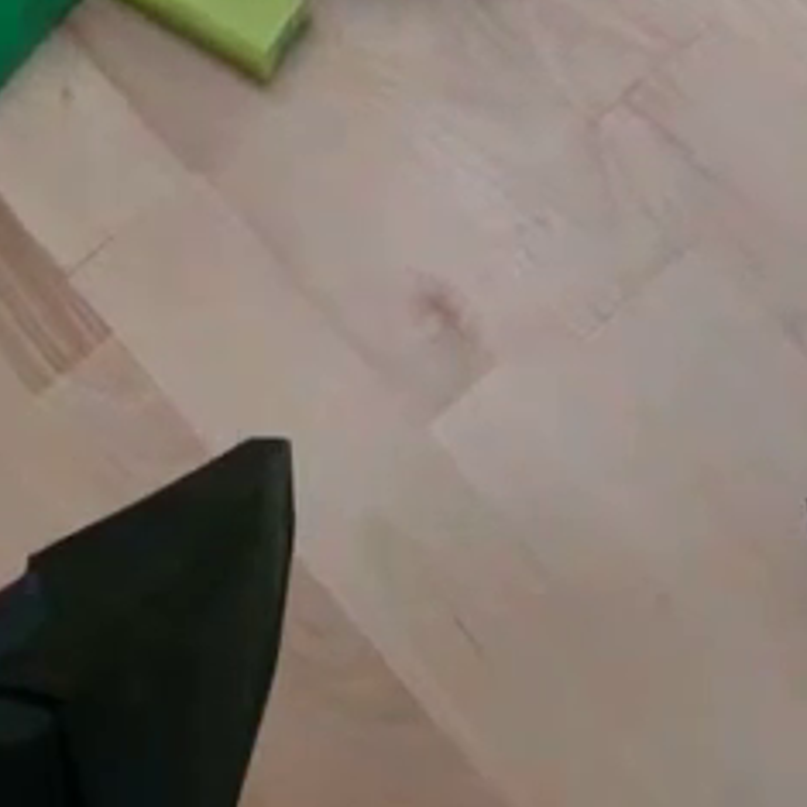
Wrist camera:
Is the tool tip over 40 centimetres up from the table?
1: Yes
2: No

2: No

